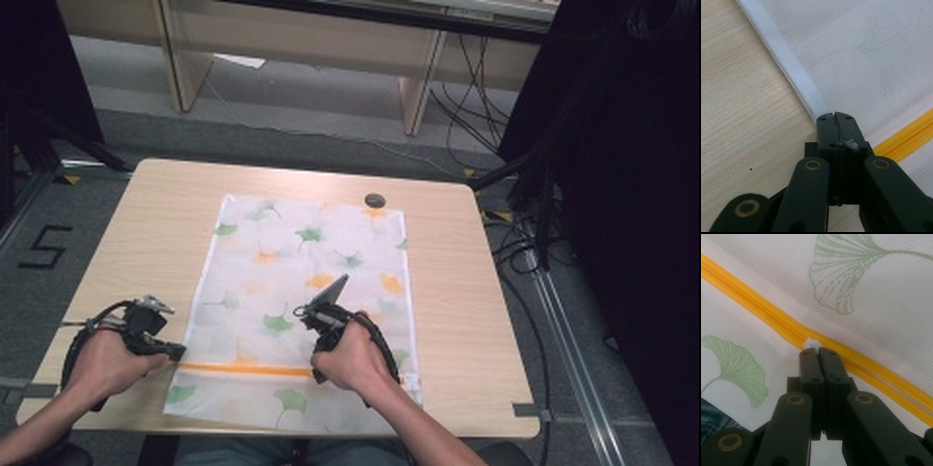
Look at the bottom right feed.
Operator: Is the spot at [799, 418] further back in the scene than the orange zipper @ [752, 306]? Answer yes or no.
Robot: no
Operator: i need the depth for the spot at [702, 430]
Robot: about 19.8 cm
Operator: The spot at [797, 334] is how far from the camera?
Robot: about 12.1 cm
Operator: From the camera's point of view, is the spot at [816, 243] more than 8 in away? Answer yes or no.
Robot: no
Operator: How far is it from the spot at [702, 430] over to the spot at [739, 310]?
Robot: about 14.6 cm
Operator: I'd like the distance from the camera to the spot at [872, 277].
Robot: about 10.9 cm
